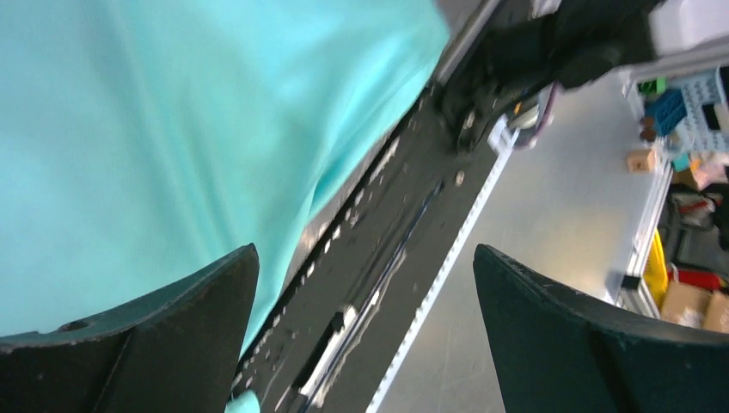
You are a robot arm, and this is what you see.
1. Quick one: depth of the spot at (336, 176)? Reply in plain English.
About 0.260 meters from the camera.
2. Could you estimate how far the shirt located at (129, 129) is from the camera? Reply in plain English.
Estimated at 0.196 meters.
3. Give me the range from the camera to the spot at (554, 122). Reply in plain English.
Looks like 0.465 meters.
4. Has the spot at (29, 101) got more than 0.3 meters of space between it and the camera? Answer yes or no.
no
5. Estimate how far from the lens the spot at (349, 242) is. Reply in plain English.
Around 0.286 meters.
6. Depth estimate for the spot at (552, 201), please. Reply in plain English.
Roughly 0.471 meters from the viewpoint.
